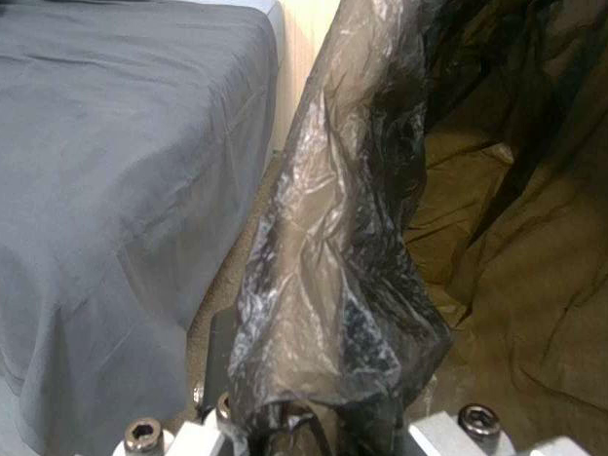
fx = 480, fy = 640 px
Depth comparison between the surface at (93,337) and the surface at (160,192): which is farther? The surface at (160,192)
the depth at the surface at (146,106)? 58.9 cm
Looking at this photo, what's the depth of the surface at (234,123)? 70.8 cm
